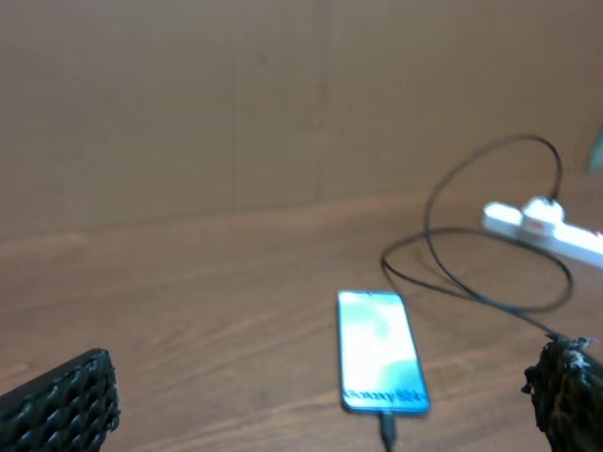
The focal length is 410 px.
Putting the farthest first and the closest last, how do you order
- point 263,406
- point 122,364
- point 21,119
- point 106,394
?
point 21,119 → point 122,364 → point 263,406 → point 106,394

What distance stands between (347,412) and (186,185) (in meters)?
0.414

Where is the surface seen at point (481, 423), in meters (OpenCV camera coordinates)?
(0.153, 0.168, 0.339)

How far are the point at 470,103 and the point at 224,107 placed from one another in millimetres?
452

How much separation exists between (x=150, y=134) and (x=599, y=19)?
2.808 ft

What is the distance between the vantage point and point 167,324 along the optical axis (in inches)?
17.05

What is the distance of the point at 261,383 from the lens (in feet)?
1.216

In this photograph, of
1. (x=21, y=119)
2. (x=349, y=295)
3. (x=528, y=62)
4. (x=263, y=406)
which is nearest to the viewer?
(x=263, y=406)

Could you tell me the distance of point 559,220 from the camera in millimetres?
573

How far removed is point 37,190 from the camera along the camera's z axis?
555mm

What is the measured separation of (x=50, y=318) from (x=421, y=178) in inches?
24.82

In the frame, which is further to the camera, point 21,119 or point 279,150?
point 279,150

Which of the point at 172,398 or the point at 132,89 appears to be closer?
the point at 172,398

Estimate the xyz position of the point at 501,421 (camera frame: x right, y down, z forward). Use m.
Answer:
(0.172, 0.168, 0.342)

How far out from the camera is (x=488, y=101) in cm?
75.4

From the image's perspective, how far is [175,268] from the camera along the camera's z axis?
0.524m

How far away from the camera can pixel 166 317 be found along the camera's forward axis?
443mm

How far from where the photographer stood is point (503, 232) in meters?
0.628

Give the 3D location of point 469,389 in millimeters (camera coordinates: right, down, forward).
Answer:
(155, 151, 370)

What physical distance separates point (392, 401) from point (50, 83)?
531mm

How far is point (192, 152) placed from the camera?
0.607 m

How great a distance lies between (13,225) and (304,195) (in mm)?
425

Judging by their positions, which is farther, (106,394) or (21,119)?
(21,119)
